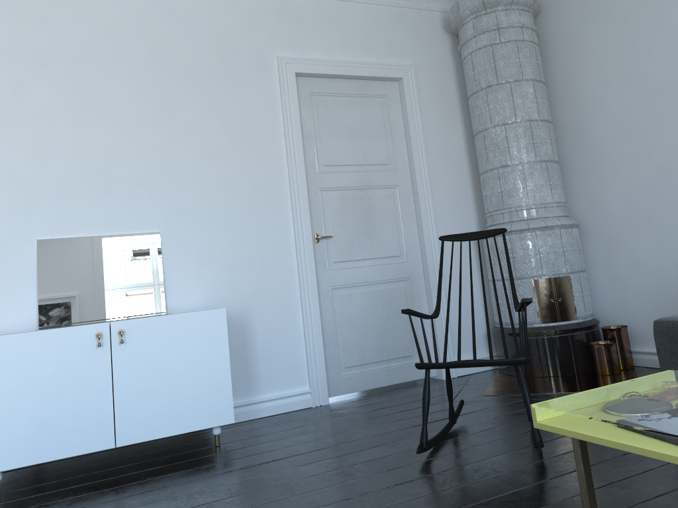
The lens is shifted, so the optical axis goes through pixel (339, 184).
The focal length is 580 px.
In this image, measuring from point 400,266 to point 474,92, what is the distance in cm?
148

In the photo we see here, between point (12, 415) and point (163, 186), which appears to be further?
point (163, 186)

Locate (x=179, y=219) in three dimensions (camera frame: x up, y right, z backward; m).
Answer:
(-0.23, -1.04, -3.78)

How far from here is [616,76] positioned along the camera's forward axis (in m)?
4.13

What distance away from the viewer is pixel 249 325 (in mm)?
3832

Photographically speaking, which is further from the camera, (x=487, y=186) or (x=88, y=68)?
(x=487, y=186)

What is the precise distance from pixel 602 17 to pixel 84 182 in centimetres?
372

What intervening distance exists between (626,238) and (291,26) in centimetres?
286

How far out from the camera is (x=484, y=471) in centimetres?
232

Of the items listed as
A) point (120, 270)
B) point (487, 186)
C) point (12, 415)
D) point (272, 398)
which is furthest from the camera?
point (487, 186)

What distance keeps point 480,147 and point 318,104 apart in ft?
4.26

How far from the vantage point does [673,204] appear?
377 centimetres

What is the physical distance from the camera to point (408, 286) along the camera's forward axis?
175 inches

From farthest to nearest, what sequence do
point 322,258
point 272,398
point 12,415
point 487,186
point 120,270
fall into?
1. point 487,186
2. point 322,258
3. point 272,398
4. point 120,270
5. point 12,415

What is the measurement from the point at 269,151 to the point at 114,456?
2089 millimetres

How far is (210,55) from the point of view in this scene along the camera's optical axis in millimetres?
4082

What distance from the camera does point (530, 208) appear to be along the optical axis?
422 centimetres

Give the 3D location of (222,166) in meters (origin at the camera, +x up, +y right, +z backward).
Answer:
(0.12, -0.79, -3.96)

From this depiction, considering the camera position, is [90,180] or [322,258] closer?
[90,180]

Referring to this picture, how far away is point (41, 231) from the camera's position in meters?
3.44

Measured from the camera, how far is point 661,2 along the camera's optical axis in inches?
149

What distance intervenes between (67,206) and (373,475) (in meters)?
2.36

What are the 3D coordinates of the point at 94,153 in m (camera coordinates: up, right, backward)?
(0.20, -1.53, -3.64)
